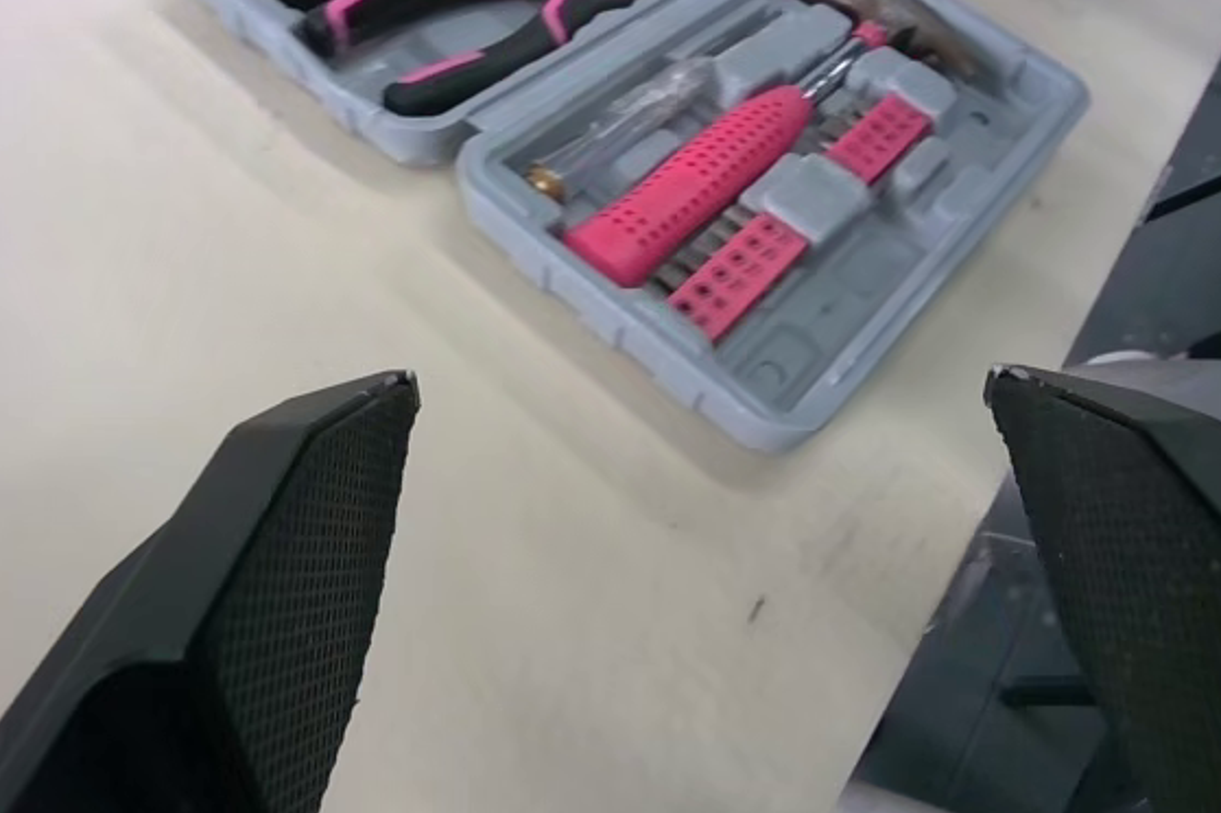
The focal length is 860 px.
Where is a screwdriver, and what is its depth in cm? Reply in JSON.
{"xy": [634, 232], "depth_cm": 22.0}
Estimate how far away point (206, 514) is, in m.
0.066
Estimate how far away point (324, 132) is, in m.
0.247
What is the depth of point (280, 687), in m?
0.067
